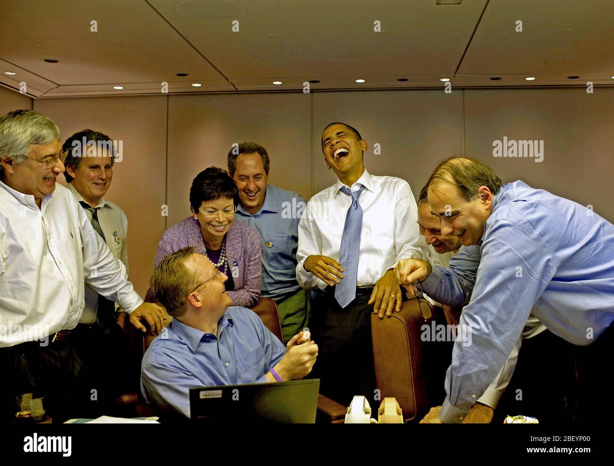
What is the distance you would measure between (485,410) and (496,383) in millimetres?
135

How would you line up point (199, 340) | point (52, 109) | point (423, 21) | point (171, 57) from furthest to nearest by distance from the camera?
point (52, 109) > point (171, 57) > point (423, 21) > point (199, 340)

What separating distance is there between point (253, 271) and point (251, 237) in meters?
0.20

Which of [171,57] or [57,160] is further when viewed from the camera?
[171,57]

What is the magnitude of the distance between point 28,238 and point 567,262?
217 centimetres

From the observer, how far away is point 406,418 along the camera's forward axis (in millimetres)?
2676

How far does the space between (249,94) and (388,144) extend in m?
1.39

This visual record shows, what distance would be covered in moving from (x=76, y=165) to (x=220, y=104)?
7.38 ft

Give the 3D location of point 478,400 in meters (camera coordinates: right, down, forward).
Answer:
(0.67, 0.65, 2.19)

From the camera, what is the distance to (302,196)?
212 inches

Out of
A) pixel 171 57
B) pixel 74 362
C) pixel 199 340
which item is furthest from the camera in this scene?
pixel 171 57

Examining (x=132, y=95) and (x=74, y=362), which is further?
(x=132, y=95)

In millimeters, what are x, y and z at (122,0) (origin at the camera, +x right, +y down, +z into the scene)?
(-1145, -1441, 3473)

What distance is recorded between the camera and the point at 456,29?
3.91m

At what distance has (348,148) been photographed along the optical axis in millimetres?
3273

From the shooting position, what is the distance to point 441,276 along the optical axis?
237cm

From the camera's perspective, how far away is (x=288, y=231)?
3521 mm

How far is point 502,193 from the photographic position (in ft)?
6.39

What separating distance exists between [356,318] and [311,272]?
36 cm

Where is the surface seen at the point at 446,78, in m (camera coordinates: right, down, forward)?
(1.22, -1.35, 4.88)

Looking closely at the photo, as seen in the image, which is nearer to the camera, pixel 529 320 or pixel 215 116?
pixel 529 320

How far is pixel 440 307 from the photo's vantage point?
3.10m

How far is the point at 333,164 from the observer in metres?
3.30
